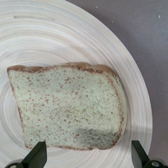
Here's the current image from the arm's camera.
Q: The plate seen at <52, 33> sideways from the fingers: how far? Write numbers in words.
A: four centimetres left
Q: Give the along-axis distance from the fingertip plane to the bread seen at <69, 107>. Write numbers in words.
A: one centimetre
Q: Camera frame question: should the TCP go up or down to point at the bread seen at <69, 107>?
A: up
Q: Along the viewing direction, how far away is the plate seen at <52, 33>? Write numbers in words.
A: sixteen centimetres
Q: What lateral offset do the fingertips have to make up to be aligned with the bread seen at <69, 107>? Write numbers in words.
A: two centimetres left
